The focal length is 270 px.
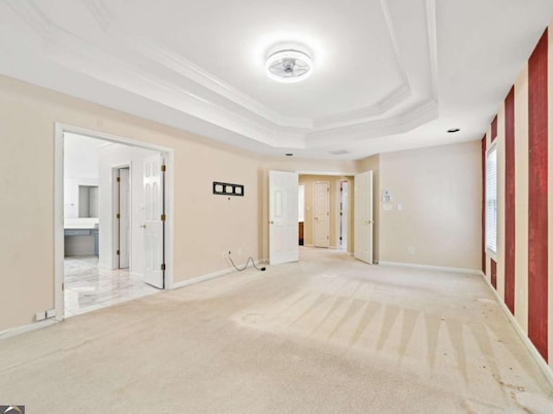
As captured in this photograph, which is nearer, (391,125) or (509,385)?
(509,385)

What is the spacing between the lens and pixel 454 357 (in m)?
2.11

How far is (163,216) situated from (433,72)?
397 centimetres

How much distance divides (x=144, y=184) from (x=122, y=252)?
1927mm

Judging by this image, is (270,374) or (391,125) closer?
(270,374)

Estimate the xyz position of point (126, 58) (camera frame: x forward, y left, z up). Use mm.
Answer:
(2862, 1523, 1522)

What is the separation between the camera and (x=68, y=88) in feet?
9.56

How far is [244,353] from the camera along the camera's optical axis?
225 centimetres

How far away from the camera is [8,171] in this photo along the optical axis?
2690 mm

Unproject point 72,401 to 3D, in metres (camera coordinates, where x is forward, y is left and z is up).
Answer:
(1.74, 1.25, -1.20)

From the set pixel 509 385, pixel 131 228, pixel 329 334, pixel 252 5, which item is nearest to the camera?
pixel 509 385

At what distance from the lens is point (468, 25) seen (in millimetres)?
1943

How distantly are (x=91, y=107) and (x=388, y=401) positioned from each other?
4017mm

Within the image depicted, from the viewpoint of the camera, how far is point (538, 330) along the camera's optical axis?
2030 millimetres

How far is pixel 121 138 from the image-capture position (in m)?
3.56

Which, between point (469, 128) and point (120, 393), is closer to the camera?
point (120, 393)

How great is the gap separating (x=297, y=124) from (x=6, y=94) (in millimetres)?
3764

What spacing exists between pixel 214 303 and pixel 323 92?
3.18 metres

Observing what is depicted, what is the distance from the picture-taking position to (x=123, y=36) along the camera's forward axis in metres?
2.60

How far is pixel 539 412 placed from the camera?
1.52 m

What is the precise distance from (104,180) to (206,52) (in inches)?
165

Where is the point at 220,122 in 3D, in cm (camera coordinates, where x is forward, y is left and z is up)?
(411, 83, 127)

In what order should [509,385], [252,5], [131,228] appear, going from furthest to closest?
[131,228] → [252,5] → [509,385]
